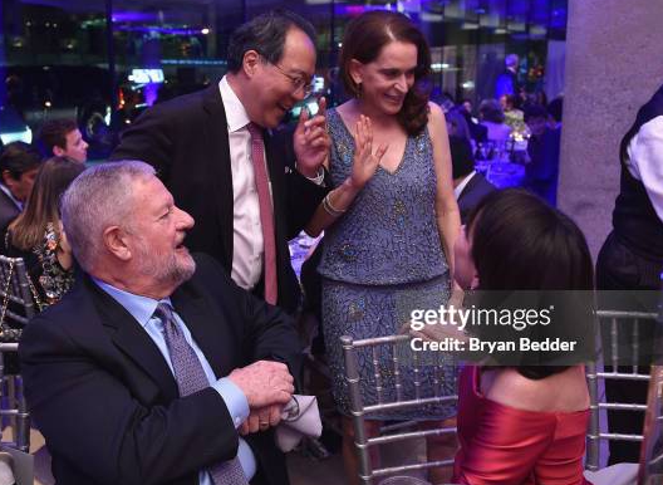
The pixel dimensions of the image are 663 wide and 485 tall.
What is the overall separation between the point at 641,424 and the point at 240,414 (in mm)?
1371

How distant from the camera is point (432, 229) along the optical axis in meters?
2.28

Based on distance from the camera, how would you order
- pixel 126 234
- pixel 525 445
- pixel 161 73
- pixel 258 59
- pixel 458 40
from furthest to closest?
pixel 458 40
pixel 161 73
pixel 258 59
pixel 126 234
pixel 525 445

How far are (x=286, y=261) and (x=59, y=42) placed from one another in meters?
4.79

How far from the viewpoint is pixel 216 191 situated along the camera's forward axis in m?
2.09

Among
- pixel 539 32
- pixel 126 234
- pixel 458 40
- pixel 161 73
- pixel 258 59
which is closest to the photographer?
pixel 126 234

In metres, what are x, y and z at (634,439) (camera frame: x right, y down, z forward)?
(0.81, 0.53, 1.91)

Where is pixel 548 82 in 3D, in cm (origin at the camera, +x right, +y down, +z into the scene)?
(452, -334, 1474)

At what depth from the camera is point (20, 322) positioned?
3.22 meters

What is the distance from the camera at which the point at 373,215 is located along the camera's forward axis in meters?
2.20

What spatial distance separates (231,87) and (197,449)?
1180 millimetres

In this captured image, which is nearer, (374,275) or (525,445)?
(525,445)

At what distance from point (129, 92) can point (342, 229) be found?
17.0 feet

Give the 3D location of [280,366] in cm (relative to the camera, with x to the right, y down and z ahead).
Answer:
(-12, 29, 163)

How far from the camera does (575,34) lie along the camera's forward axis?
362cm

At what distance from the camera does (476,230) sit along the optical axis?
135cm

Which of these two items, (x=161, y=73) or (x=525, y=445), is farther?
(x=161, y=73)

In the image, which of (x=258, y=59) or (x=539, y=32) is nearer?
(x=258, y=59)

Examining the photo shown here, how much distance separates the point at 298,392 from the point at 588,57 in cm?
263

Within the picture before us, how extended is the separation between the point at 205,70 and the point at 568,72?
4.98 meters

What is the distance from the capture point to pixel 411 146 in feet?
7.42

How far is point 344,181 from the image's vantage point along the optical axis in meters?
2.22

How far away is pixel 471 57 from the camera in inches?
551
